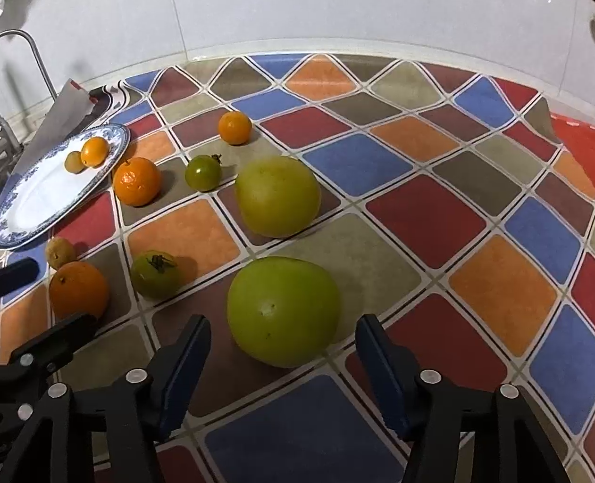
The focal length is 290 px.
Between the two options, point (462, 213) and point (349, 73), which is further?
point (349, 73)

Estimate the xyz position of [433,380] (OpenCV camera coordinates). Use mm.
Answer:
(40, 40, 70)

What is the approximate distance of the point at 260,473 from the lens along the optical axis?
9.8 centimetres

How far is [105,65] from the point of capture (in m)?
0.36

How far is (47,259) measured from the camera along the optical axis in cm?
16.1

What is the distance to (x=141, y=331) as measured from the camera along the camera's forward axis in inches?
5.68

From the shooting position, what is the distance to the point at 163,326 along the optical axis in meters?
0.15

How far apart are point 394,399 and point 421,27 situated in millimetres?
405

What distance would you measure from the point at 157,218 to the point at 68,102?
0.37m

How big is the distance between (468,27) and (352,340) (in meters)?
0.41

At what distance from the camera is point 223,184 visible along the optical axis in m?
0.22

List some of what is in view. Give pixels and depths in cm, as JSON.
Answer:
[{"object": "colourful diamond-pattern cloth", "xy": [420, 217], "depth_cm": 18.6}, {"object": "big green apple", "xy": [282, 309], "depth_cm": 10.4}]

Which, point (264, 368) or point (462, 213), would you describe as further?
point (462, 213)

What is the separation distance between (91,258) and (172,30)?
0.35 meters

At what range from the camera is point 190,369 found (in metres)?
0.09

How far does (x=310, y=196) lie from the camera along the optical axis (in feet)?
0.52

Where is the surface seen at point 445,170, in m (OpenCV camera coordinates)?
(0.126, -0.060, 0.218)

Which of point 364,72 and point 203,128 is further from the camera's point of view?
point 364,72
